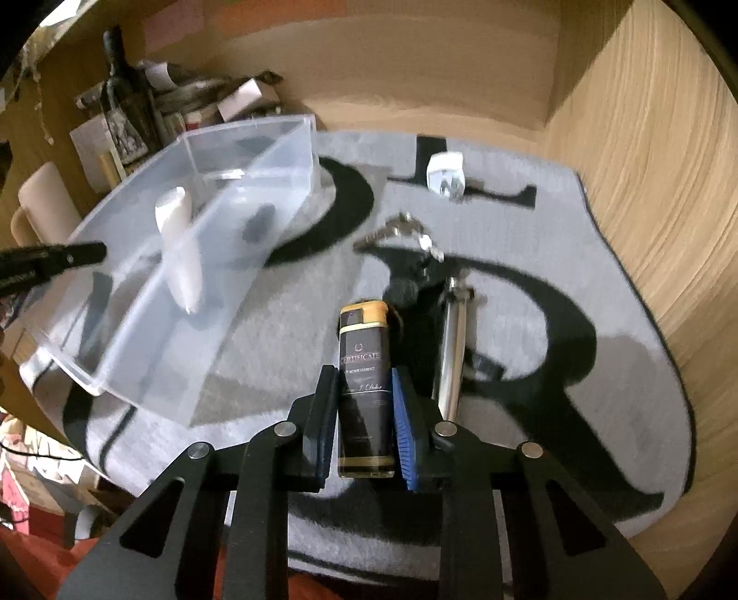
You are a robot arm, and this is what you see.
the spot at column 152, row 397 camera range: 0.10 meters
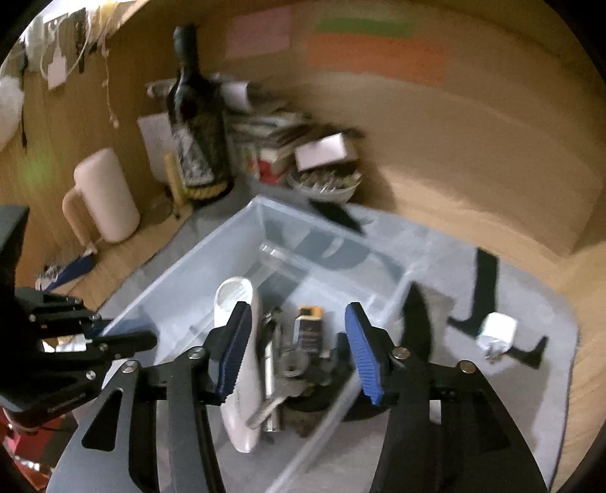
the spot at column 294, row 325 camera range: 0.21 meters
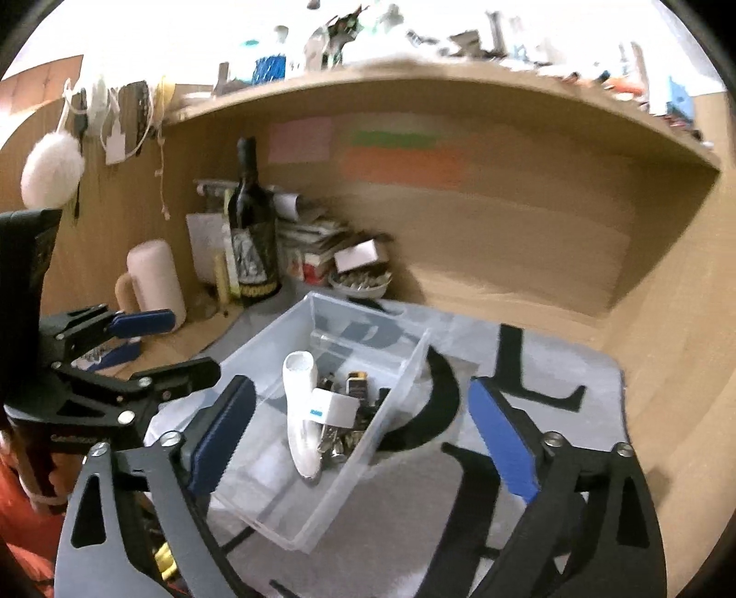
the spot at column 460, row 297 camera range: 0.50 meters
